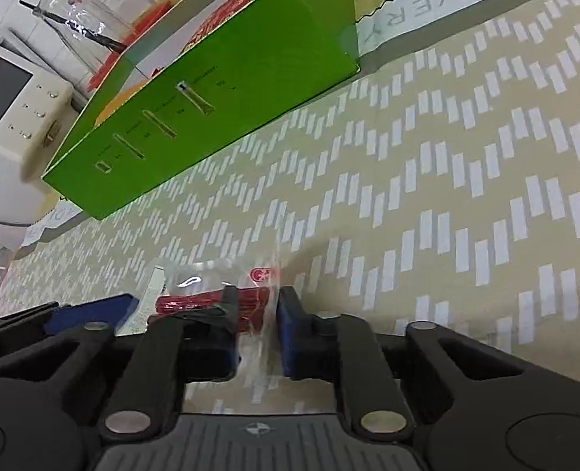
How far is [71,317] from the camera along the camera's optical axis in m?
0.221

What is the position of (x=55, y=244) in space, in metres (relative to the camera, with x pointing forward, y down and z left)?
(0.448, 0.016, 0.268)

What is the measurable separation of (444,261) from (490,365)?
6.9 centimetres

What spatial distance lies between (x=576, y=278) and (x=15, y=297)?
0.551 meters

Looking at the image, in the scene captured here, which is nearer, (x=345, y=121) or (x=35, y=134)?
(x=345, y=121)

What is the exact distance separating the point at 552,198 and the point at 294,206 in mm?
120

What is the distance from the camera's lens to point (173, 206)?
0.962 feet

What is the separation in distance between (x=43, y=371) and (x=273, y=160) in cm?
18.7

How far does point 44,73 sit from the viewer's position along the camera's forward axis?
73.5 cm

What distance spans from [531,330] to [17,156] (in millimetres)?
794

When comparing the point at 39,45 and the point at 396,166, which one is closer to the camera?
the point at 396,166

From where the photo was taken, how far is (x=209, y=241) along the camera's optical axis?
240 millimetres

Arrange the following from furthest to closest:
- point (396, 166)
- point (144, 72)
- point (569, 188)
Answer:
point (144, 72) → point (396, 166) → point (569, 188)

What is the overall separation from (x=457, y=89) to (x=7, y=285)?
1.967ft

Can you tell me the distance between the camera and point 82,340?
0.081 m

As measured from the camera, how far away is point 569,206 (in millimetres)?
118

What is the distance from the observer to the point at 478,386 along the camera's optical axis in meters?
0.065

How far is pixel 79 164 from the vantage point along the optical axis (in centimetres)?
31.8

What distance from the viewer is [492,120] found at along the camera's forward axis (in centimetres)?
15.6

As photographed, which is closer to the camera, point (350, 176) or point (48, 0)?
point (350, 176)

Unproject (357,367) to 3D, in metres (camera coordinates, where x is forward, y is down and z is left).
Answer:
(0.076, 0.024, -0.012)

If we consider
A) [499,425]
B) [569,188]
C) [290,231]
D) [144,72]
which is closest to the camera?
[499,425]

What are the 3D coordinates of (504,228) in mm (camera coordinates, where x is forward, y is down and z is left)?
(131, -1, -71)
